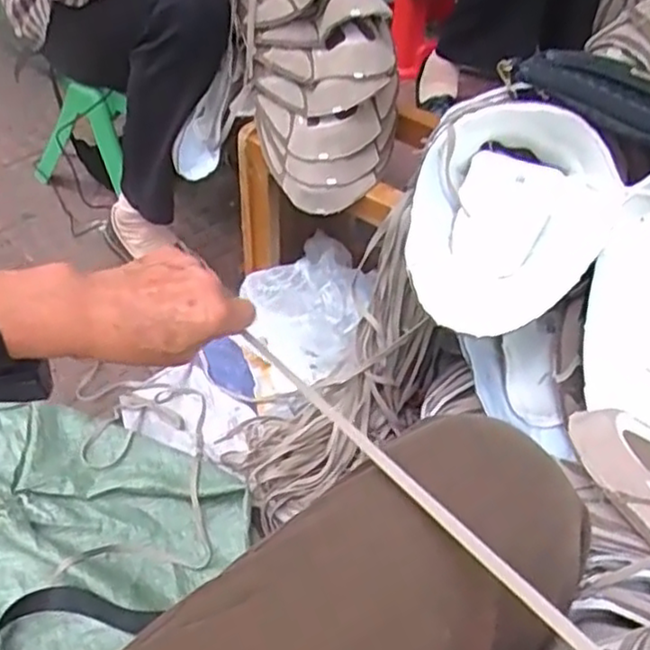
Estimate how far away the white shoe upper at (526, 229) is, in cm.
64.8
